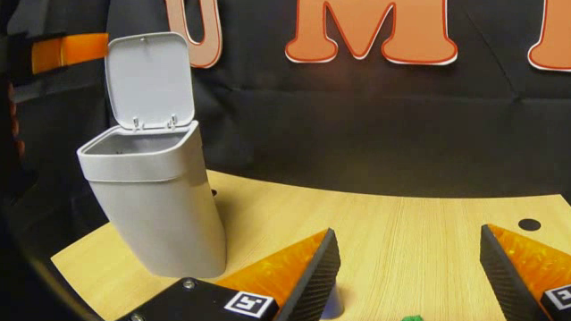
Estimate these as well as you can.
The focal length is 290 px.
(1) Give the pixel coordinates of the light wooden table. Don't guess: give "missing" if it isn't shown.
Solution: (406, 215)
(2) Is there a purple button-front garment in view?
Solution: no
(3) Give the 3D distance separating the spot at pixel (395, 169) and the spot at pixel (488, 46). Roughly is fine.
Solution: 37cm
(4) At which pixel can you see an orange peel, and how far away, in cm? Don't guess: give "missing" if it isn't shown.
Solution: missing
